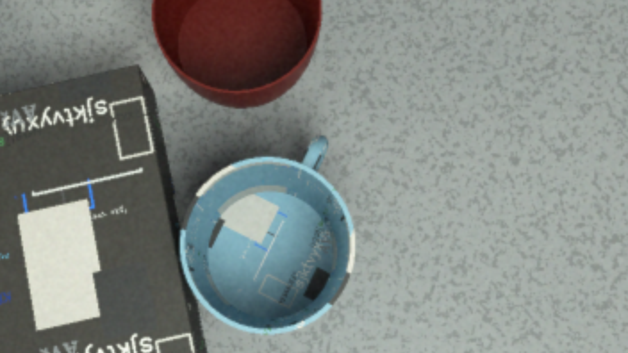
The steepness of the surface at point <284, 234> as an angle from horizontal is 0°.
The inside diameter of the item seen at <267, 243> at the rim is 3.7in.
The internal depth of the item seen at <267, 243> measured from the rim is 3.8in.
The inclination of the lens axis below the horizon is 82°.
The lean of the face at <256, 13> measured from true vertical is 90°.
